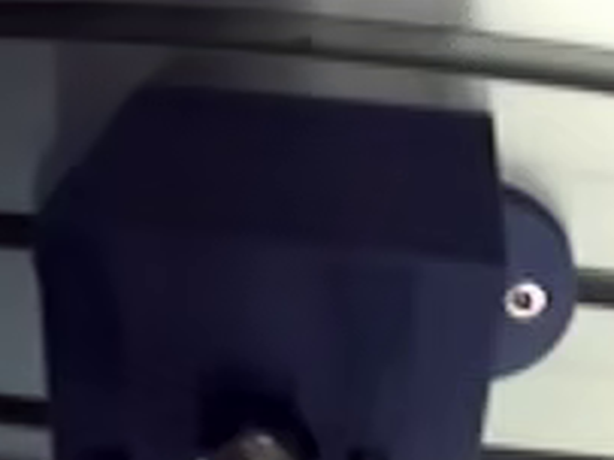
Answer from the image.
How far apart, point to point, are the spot at (533, 95) and the spot at (527, 31) (centimeters)? Tell me briefly.
=> About 1.4cm, straight-line.
I'd like the distance from the camera to the spot at (533, 95). Give it in centimeters. Tell me briefly.
=> That's 23.4cm.
Measure the spot at (509, 68) to the spot at (458, 261), straight line. Give it in centimeters. Tell me briefly.
=> 8.4cm
For this image, determine the depth of the spot at (509, 68). Give it in centimeters. Tell me briefly.
=> 23.7cm.
I'd like the distance from the camera to the spot at (458, 261). Give it in centimeters. Tell me briefly.
=> Looks like 16.6cm.
I'd like the distance from the camera to the spot at (527, 31). Give it in centimeters. Tell me briefly.
=> I'd say 22.8cm.
